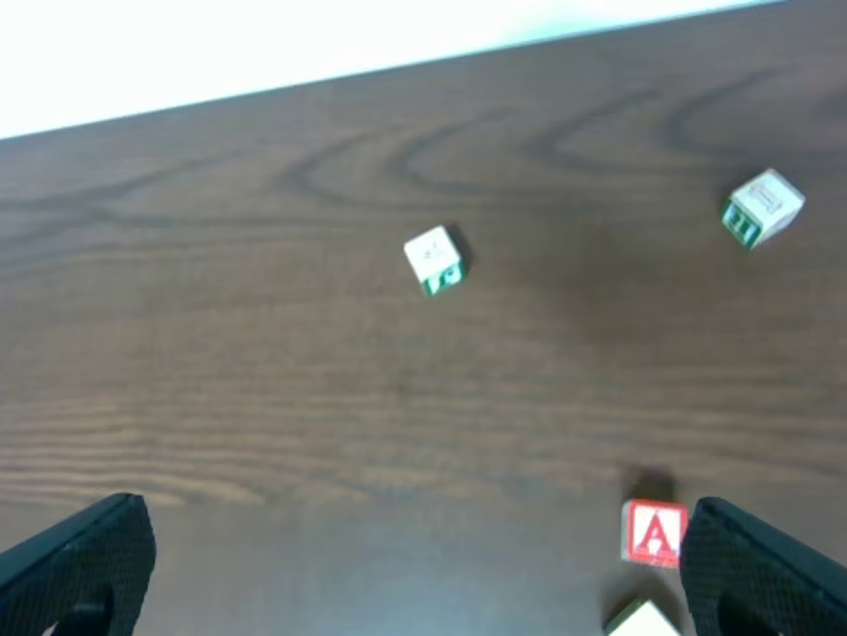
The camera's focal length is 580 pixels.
### Is the cube near [766, 203] beyond where the jaws end up after a 50 centimeters advance along their pointing direction?
A. No
B. Yes
A

### Tell me whether the cube near [766, 203] is left or right of the end effector.
A. right
B. left
A

### What lateral offset do the fingertips have to make up to be aligned with the block near [653, 519]?
A. left 12.9 centimeters
B. right 12.9 centimeters
B

